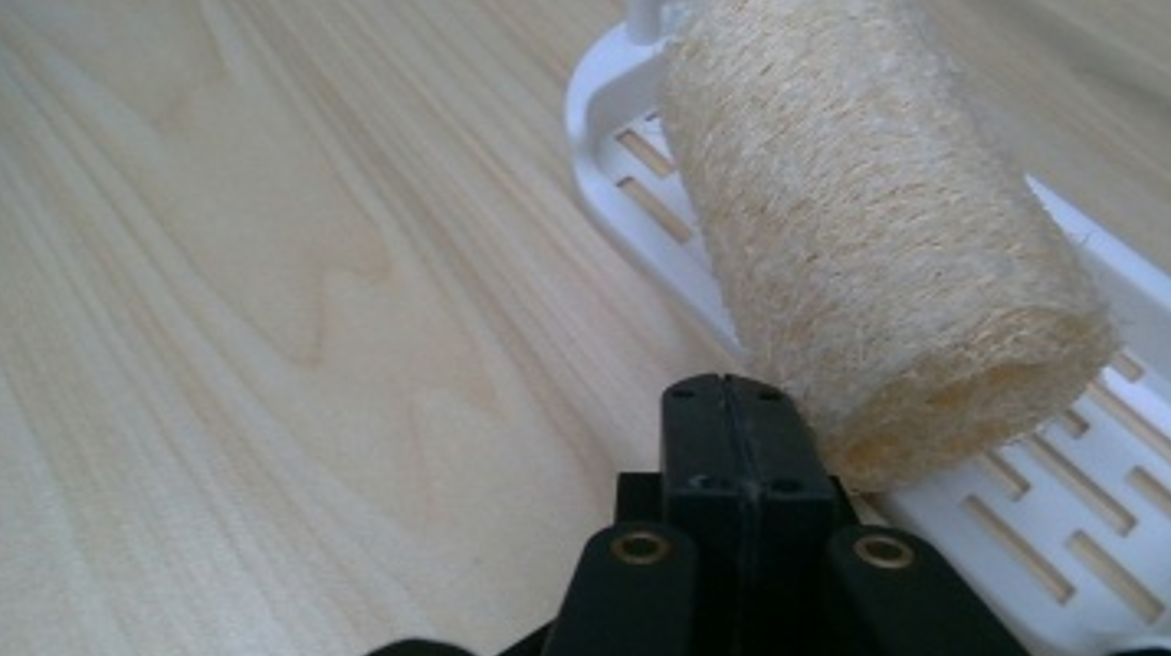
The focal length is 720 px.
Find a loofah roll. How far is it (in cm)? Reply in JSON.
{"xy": [880, 247], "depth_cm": 9.9}
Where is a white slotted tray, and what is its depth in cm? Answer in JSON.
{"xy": [1169, 480], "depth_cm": 12.7}
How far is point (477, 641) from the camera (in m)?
0.12
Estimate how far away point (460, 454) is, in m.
0.13
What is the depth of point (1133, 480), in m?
0.13
